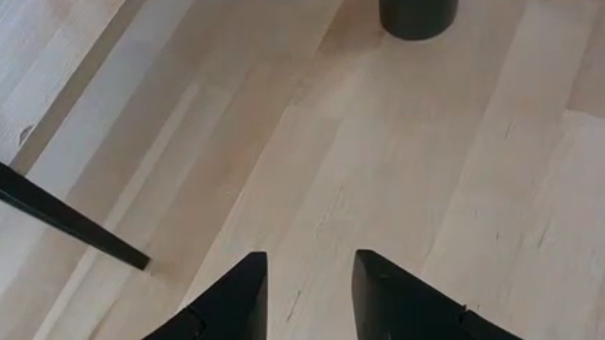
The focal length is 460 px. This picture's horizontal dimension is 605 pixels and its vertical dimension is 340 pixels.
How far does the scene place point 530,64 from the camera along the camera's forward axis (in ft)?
1.166

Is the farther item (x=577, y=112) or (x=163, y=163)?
(x=163, y=163)

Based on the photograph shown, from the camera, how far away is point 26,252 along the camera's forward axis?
1.177 ft

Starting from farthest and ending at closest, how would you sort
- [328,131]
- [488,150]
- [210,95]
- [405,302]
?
[210,95]
[328,131]
[488,150]
[405,302]

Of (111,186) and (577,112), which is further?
(111,186)

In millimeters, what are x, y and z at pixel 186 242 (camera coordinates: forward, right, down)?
(338, -88, 55)

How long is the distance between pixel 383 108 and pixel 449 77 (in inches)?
2.19

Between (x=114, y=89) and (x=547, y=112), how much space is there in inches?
14.16

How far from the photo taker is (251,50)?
41.2 cm

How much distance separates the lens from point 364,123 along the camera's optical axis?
0.357m

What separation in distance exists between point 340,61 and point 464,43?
97mm

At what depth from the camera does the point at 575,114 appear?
1.088 feet

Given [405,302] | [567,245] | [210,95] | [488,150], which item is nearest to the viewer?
[405,302]

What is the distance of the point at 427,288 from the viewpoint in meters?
0.085

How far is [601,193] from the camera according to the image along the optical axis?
0.304m

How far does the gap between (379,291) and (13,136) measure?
205mm

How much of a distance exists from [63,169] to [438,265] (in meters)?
0.318

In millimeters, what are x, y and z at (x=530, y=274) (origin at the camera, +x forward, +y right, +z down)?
(289, 140, 65)

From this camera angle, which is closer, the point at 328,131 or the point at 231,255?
the point at 231,255

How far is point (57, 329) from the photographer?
324 mm

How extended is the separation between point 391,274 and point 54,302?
33.1 cm

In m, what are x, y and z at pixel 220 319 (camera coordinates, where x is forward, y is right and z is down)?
(0.069, -0.013, 0.023)

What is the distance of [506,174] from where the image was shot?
320mm
